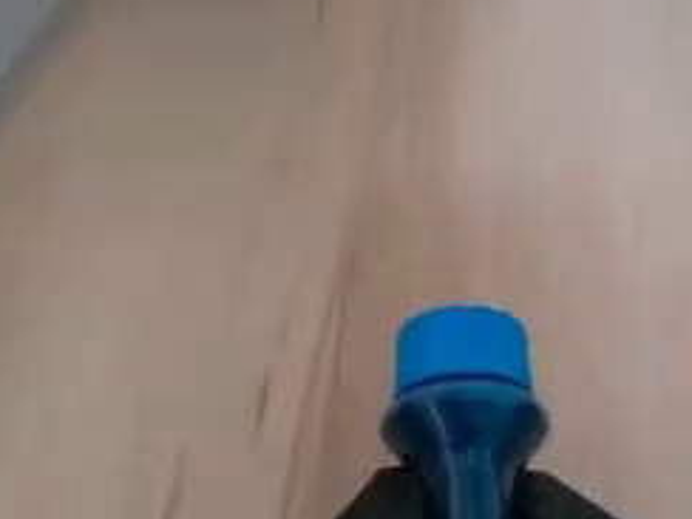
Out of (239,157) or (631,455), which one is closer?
(631,455)

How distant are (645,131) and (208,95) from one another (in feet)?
0.286

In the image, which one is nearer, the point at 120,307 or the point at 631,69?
the point at 120,307

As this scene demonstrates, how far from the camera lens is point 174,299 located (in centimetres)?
15.9

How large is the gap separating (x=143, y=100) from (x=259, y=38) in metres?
0.029

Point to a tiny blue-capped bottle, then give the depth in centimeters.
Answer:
(463,367), 10.0 centimeters

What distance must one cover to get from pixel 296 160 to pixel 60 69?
0.185ft

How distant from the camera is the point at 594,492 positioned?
13.4 centimetres

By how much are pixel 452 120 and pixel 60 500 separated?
0.102m

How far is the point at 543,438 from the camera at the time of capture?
99mm

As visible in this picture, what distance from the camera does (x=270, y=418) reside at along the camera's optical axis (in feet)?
0.473

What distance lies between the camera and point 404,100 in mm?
188

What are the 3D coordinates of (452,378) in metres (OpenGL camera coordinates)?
(0.012, -0.013, -0.100)

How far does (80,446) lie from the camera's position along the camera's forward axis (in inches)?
5.59

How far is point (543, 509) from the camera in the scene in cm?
8.9

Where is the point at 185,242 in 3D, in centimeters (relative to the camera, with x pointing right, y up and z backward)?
(-2.8, 0.3, -16.7)

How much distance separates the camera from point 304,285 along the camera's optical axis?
0.160m

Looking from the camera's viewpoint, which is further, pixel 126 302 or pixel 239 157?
pixel 239 157
